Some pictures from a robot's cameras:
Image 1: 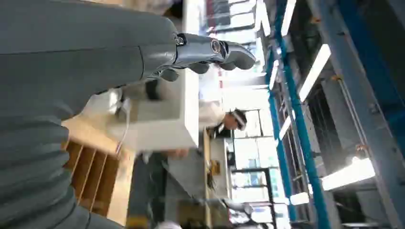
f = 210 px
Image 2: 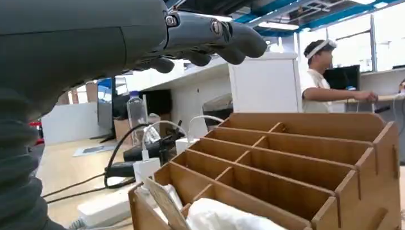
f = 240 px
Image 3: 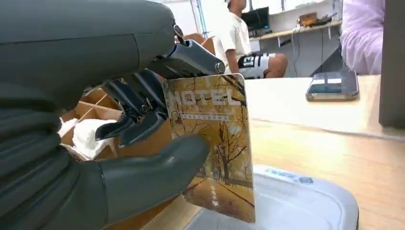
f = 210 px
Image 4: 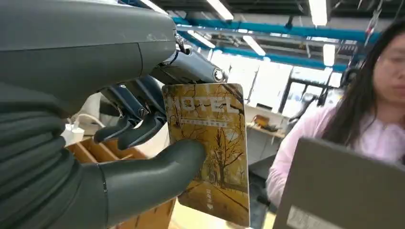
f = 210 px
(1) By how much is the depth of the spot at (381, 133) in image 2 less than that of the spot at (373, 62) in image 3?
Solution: 28.6 cm
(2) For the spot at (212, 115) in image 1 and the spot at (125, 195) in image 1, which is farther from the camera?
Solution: the spot at (212, 115) in image 1
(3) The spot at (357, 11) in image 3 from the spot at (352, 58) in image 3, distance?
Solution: 10.9 cm
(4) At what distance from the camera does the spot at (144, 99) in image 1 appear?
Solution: 69.3 cm
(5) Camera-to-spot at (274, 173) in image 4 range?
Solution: 64.6 cm
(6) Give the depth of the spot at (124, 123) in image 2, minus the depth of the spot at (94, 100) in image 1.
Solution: 60.9 cm
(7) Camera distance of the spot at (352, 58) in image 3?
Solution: 49.3 cm
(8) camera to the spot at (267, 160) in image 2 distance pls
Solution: 19.6 cm
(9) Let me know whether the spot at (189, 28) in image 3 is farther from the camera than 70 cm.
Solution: no
